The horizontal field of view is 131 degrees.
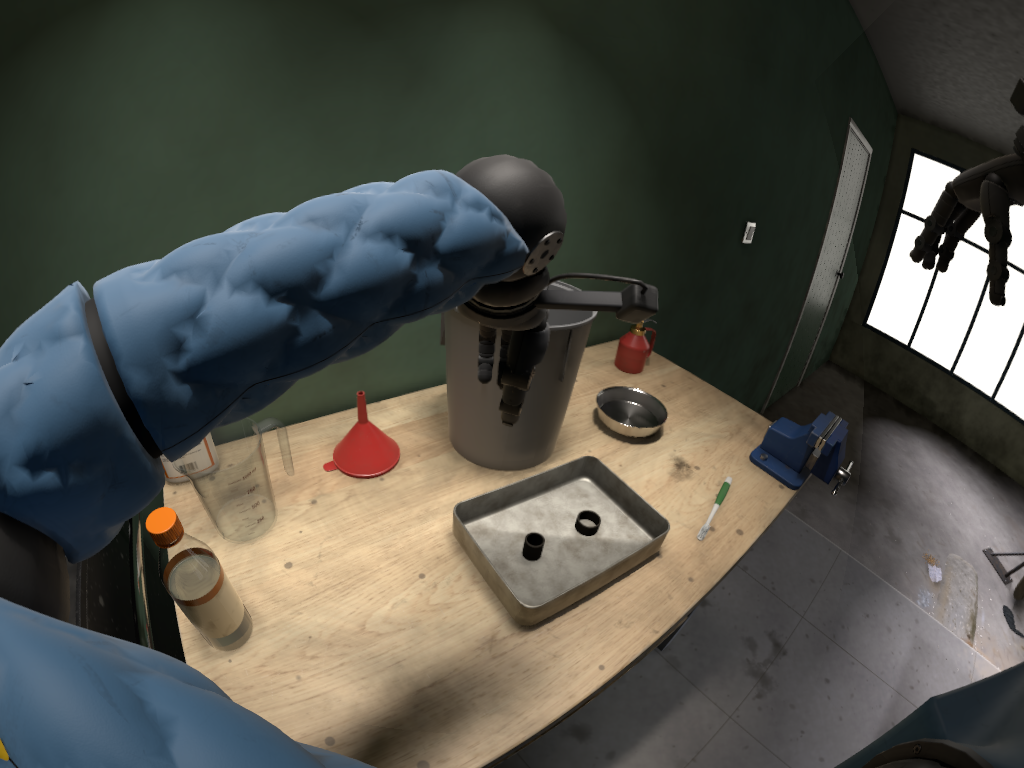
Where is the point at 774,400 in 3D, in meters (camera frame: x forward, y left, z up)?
(2.913, -1.935, -0.122)

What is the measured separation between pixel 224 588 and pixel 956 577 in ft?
10.116

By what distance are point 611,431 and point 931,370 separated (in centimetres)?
439.8

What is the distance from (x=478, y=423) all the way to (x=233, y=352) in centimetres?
57.0

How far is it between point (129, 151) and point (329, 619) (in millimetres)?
671

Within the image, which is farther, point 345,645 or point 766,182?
point 766,182

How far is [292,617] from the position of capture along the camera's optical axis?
1.459 ft

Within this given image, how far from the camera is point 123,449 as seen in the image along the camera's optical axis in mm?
94

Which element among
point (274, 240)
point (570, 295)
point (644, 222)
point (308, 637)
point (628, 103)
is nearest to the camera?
point (274, 240)

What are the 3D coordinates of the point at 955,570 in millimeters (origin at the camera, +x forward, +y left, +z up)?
(1474, -2508, -1055)

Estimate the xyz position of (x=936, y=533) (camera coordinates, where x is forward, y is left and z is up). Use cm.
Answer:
(177.4, -263.4, -92.7)

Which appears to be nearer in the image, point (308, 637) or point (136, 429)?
point (136, 429)

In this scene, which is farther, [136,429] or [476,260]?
[476,260]

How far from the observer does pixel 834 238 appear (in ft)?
7.608

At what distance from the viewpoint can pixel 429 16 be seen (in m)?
0.541

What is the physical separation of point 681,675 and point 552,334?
52.28 inches

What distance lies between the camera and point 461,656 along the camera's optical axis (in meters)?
0.443

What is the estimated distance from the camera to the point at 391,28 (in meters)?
0.522

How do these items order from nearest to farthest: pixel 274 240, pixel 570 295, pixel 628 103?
pixel 274 240, pixel 570 295, pixel 628 103

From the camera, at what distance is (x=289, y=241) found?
0.432 feet

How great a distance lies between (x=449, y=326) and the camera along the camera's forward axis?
64.5cm

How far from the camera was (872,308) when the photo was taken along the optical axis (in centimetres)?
344.2
